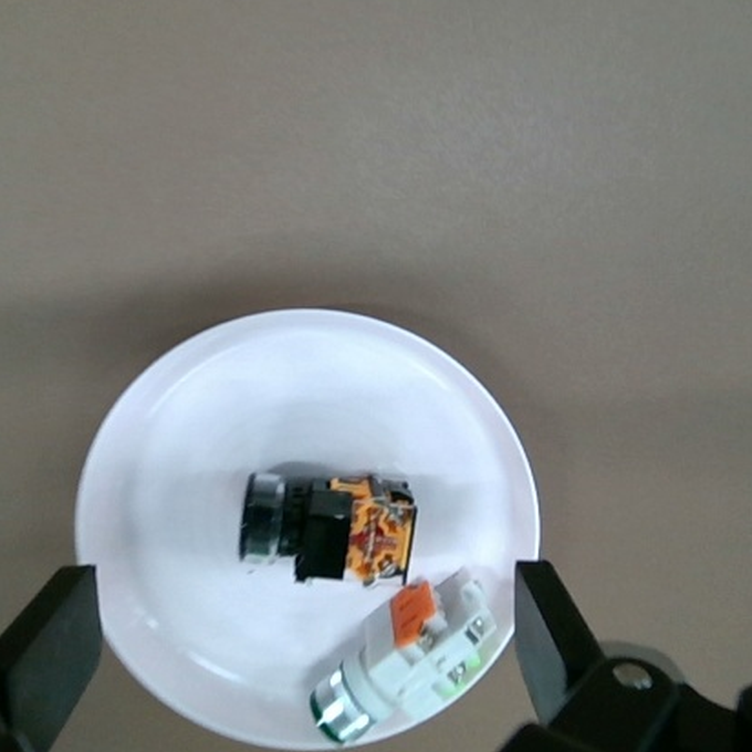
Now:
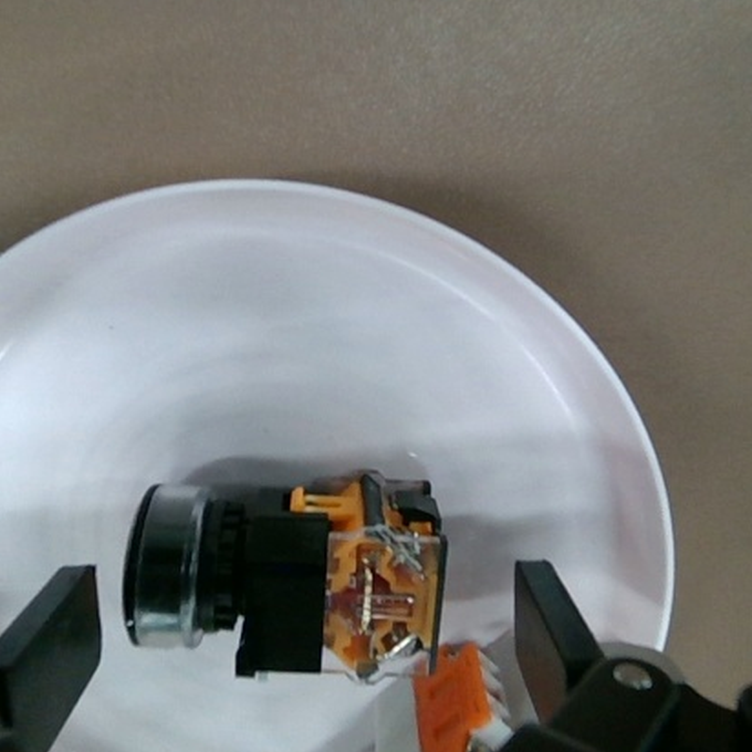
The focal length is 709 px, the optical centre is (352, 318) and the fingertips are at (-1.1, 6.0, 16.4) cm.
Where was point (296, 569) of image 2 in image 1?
[334, 520]
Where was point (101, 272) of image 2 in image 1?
[230, 352]
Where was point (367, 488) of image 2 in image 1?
[372, 482]
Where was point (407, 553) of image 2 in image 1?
[395, 514]
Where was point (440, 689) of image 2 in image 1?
[406, 605]
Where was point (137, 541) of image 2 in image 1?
[248, 501]
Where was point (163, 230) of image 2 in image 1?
[268, 332]
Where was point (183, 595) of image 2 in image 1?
[272, 533]
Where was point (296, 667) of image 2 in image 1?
[330, 575]
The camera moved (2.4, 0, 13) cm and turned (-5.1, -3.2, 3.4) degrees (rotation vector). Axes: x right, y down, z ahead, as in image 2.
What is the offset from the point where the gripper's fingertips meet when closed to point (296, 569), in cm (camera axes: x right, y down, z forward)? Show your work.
Match in image 1: (334, 520)
Lens distortion: small
With the camera's turn undone = (334, 520) rotated by (5.1, 3.2, -3.4) degrees = (383, 453)
Shift in y = 453 - 569 = -116 px
Pixels from centre = 453 - 318 = 135 px
Depth = (focal length * move down - pixels from centre * move ahead) / shift = (709 * 0 - 135 * 13) / (-116) = (0 - 1755) / (-116) = -1755 / (-116) = 15.1 cm
Right of the camera = (x - centre x) * depth / focal length = (296 - 352) * 15.1 / 709 = -1.2 cm
Down from the camera = (y - centre y) * depth / focal length = (569 - 318) * 15.1 / 709 = 5.3 cm
From the fingertips = (right, down, depth) - fingertips = (-1.2, 5.3, 15.1) - (-1.1, 6.0, 16.4) = (-0.1, -0.7, -1.3) cm
Is that point where the fingertips would close? yes
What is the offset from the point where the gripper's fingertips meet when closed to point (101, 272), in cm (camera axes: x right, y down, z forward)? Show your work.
Match in image 1: (230, 352)
Lens distortion: small
With the camera's turn undone = (230, 352) rotated by (5.1, 3.2, -3.4) degrees = (271, 295)
Shift in x = 271 - 101 = 170 px
Pixels from centre = 271 - 352 = -81 px
Depth = (focal length * move right - pixels from centre * move ahead) / shift = (709 * 2.4 - (-81) * 13) / 170 = (1701.6 - (-1053)) / 170 = 2754.6 / 170 = 16.2 cm
Right of the camera = (x - centre x) * depth / focal length = (101 - 352) * 16.2 / 709 = -5.7 cm
Down from the camera = (y - centre y) * depth / focal length = (272 - 318) * 16.2 / 709 = -1.1 cm
From the fingertips = (right, down, depth) - fingertips = (-5.7, -1.1, 16.2) - (-1.1, 6.0, 16.4) = (-4.6, -7.1, -0.2) cm
Is that point where the fingertips would close? no
